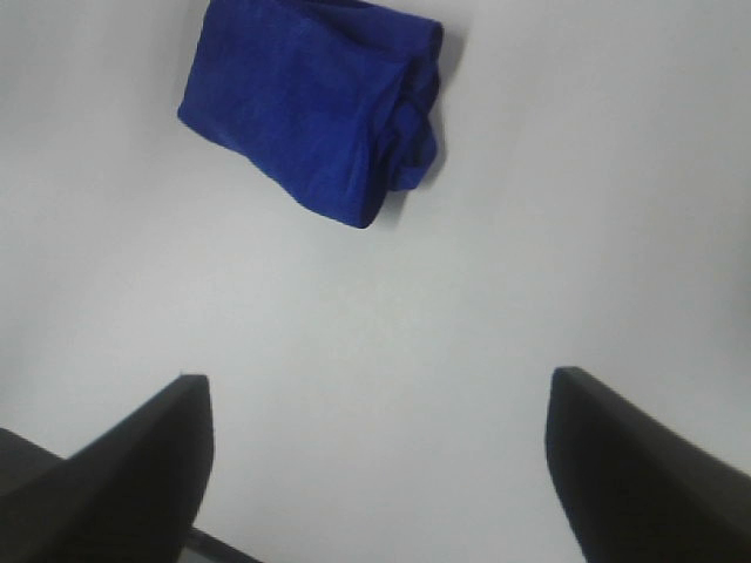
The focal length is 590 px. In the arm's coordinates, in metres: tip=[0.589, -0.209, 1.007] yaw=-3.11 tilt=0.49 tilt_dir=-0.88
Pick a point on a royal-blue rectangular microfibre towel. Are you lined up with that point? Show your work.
Royal-blue rectangular microfibre towel: pixel (319, 88)
Where the gripper would land: (495, 318)
Offset right in the picture ≈ -0.100 m
Offset up in the picture ≈ 0.139 m
Picture right, in the arm's axes = (cos(yaw), sin(yaw)) = (cos(-3.11), sin(-3.11)) = (-1.000, -0.032)
Picture up, in the arm's axes = (-sin(yaw), cos(yaw)) = (0.032, -1.000)
Move = offset right * picture right + offset up * picture up = -0.100 * (-1.000, -0.032) + 0.139 * (0.032, -1.000) = (0.104, -0.136) m
New position = tip + move = (0.589, -0.209) + (0.104, -0.136) = (0.693, -0.345) m
Length of the move = sqrt(0.104^2 + (-0.136)^2) = 0.171 m
Lined up (within 0.02 m)? 0.171 >= 0.02, so no
